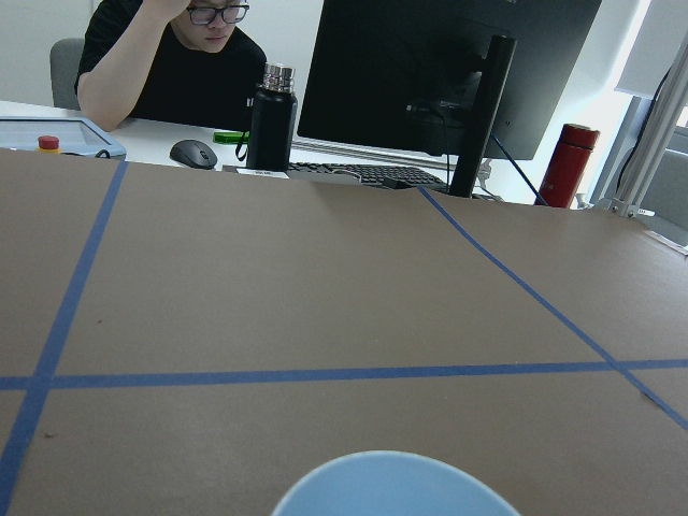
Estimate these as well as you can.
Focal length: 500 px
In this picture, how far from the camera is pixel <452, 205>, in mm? Approximately 697 mm
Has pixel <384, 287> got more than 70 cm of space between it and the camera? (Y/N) N
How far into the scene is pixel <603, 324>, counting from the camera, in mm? Approximately 459 mm
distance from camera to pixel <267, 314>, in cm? Approximately 36.1 cm
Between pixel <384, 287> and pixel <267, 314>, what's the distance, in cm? Approximately 11.9 cm
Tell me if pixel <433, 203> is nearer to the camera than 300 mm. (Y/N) N
